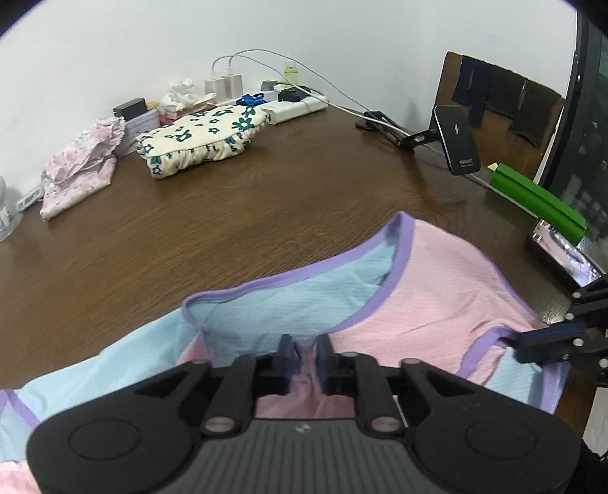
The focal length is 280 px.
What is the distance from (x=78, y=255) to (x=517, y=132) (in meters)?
0.945

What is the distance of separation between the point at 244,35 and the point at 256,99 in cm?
19.3

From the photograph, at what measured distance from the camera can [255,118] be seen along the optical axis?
35.7 cm

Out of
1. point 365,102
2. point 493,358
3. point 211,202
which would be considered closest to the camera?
point 493,358

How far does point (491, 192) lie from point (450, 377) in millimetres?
341

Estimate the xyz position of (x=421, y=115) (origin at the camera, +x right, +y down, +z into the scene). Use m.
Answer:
(0.484, -0.649, 0.942)

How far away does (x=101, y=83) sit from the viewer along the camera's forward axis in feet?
1.126

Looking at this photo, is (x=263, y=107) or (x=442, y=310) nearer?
(x=442, y=310)

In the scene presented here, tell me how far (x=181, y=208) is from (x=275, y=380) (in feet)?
0.819

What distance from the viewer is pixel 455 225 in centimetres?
25.7

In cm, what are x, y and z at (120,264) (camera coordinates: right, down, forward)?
(-17.5, -1.0, 23.0)

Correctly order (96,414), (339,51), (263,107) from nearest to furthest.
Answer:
(96,414) → (263,107) → (339,51)

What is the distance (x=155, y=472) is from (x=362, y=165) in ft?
1.187

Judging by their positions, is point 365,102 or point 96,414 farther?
point 365,102

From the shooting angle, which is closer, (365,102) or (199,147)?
(199,147)

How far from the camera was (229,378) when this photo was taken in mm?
81

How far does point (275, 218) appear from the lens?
0.866ft

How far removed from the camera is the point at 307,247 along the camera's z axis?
235 millimetres

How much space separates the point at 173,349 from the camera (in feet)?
0.538

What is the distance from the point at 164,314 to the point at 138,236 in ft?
0.378

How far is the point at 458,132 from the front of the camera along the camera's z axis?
0.268 meters

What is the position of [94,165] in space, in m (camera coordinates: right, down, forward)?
(-0.345, -0.180, 0.344)

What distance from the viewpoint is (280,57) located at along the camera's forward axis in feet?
1.738
